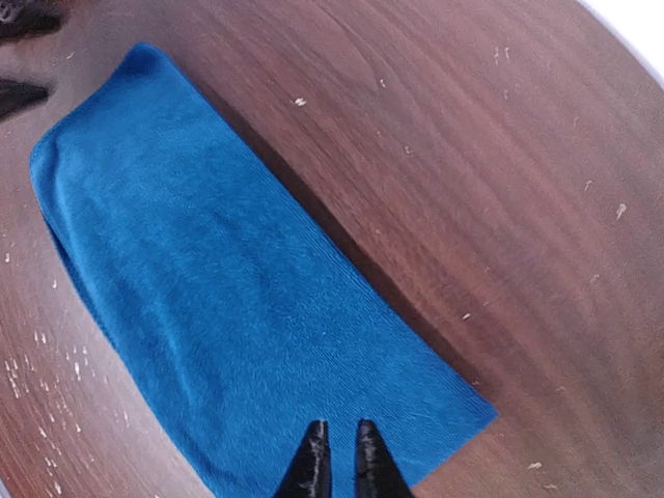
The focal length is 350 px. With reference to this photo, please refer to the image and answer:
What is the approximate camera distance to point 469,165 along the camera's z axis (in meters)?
0.195

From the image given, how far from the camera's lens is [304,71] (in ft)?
0.695

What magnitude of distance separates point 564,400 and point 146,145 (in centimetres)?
30.3

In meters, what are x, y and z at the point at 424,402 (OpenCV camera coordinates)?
(0.044, 0.078, 0.162)

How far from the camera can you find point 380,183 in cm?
19.5

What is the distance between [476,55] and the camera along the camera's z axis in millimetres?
210

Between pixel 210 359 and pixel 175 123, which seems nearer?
pixel 210 359

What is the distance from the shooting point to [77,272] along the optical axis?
0.601 ft

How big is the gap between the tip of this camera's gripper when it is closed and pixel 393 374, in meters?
0.078

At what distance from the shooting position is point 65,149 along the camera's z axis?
0.637ft

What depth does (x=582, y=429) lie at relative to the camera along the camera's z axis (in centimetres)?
16.2

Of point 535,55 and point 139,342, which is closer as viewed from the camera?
point 139,342

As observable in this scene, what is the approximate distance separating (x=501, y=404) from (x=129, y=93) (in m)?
0.314

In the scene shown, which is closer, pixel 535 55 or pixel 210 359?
pixel 210 359

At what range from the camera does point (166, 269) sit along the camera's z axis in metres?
0.180

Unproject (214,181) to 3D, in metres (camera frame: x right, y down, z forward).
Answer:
(-0.069, -0.037, 0.187)

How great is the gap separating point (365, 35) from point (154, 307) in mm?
222

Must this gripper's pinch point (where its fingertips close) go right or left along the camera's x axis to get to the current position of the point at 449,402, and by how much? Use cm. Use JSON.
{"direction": "right", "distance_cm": 5.5}

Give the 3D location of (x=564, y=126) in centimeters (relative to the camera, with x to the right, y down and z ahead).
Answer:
(15.7, -8.3, 19.7)

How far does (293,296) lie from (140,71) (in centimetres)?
19.9

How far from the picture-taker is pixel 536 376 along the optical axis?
170 mm

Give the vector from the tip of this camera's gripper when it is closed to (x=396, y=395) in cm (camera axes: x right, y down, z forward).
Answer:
(2.8, 2.0, 7.1)

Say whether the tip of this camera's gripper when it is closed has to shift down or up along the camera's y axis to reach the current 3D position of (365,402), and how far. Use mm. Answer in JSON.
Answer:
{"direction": "down", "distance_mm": 23}

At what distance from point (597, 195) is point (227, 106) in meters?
0.251

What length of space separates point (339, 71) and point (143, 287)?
0.180 m
